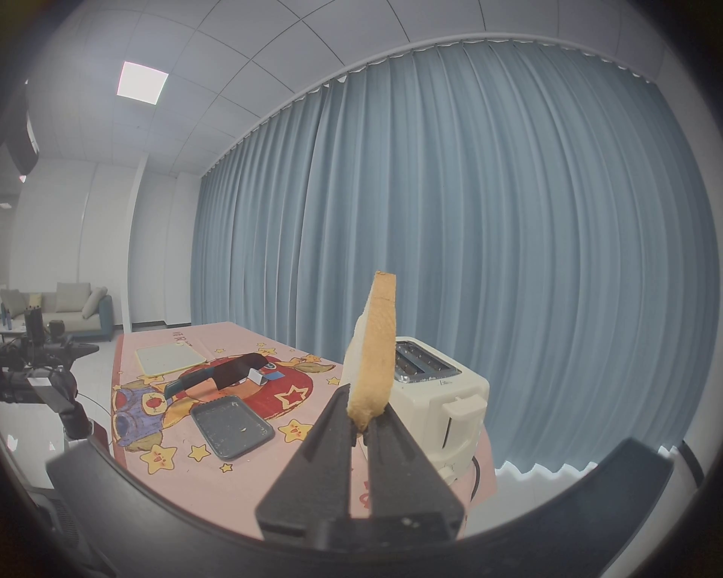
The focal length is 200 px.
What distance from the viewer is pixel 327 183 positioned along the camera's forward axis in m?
1.276

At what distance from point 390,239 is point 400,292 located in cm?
28.9

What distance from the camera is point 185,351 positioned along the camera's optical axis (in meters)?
0.502

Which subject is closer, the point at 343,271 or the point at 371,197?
the point at 371,197

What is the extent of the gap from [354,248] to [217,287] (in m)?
2.090

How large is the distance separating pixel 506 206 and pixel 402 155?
26.14 inches

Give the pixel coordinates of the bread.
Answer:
(374,355)

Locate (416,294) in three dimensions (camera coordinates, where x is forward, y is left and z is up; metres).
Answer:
(0.954, -0.272, -0.026)

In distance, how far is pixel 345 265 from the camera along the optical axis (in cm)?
124.8

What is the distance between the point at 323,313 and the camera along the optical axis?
4.084 feet

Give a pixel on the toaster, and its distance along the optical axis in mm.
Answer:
(432, 398), 172 mm

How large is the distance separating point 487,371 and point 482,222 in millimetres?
731

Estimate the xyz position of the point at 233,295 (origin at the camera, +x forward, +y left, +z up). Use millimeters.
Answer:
(1907, 1406, -73)

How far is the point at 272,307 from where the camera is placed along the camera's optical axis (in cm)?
153.6

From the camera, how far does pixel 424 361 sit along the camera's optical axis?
0.269 meters

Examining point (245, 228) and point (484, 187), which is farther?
point (245, 228)

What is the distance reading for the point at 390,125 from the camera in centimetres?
99.2

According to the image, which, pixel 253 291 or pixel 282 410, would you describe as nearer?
pixel 282 410

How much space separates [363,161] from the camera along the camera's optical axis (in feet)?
3.596
